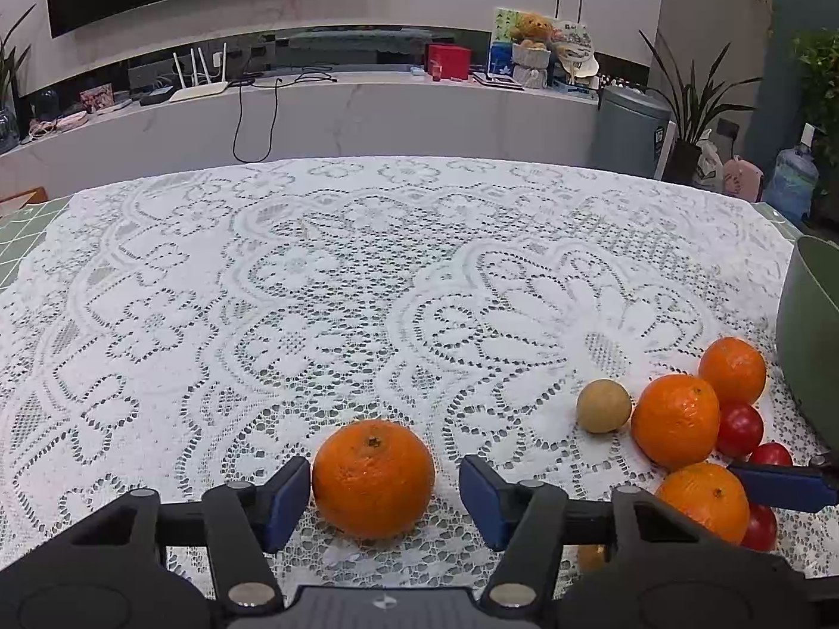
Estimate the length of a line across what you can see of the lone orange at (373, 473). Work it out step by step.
Actual span ≈ 4.3 cm
Opposite edges: (373, 419), (373, 539)
Span in the image = 539 − 419 = 120 px
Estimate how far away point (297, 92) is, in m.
1.211
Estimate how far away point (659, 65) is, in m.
1.310
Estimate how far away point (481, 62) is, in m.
1.416
